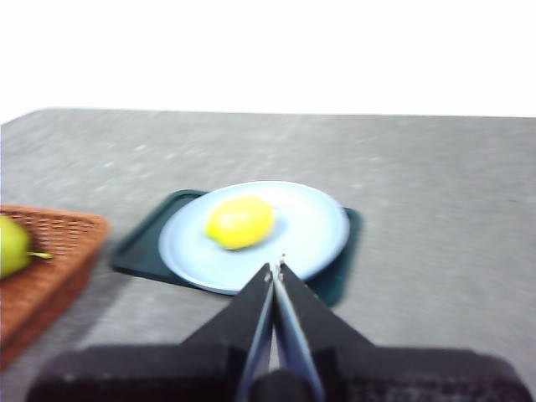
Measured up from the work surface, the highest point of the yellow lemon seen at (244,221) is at 6.3cm.
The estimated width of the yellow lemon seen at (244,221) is 5.0cm.
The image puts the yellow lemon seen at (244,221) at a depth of 38.0cm.
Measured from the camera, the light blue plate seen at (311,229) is 42.8cm away.
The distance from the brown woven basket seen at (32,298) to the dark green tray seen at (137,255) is 13.3cm.
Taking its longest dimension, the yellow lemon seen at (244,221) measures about 7.3cm.
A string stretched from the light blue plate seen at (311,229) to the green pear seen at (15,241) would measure 30.6cm.
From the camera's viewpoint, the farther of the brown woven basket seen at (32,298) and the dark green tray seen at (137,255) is the dark green tray.
